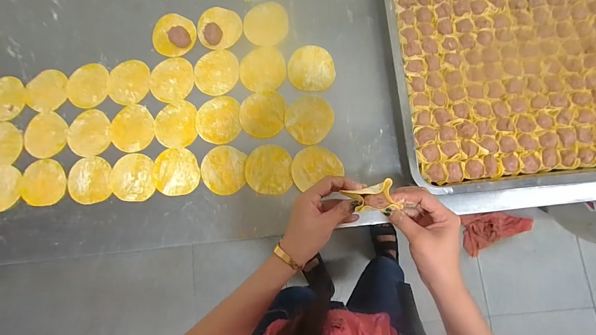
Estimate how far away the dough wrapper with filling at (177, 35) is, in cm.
53.6
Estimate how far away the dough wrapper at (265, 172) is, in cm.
48.5
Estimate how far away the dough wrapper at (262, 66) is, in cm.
51.1
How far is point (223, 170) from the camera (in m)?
0.49
